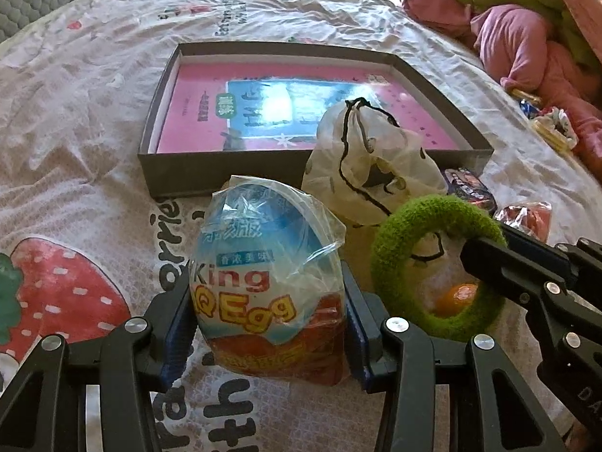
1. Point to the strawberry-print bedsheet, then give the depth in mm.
(46, 127), 228 mm
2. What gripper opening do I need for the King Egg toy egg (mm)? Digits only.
46
